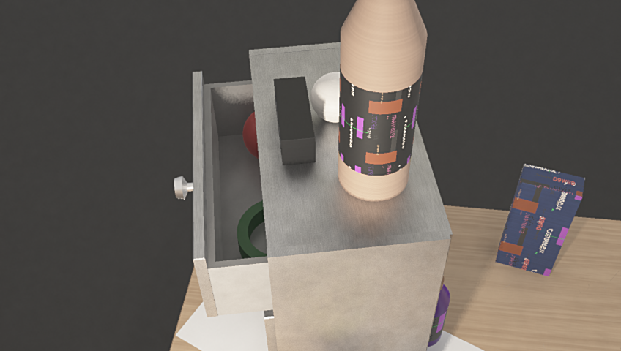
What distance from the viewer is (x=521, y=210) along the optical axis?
40.75 inches

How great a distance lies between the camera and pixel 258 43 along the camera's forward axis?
2.67 m

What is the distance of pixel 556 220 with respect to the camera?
102.3cm

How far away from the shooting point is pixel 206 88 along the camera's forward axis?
0.90 metres

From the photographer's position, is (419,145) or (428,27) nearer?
(419,145)

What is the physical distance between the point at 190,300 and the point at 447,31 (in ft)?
6.30

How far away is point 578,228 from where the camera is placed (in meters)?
1.19

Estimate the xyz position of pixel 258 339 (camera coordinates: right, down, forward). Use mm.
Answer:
(-79, 249, 1053)

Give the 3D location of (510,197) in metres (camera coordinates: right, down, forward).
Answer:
(0.616, 0.066, 2.137)

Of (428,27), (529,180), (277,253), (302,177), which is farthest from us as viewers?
(428,27)

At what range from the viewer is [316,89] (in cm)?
77.4

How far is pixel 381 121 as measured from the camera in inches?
25.14

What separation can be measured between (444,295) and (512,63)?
1.79m

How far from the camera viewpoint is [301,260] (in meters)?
0.69

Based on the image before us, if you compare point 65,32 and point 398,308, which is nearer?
point 398,308

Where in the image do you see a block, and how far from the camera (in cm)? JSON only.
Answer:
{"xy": [294, 121], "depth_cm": 75.1}

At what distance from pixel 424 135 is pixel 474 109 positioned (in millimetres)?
225

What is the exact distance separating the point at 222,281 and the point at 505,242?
54.3 cm
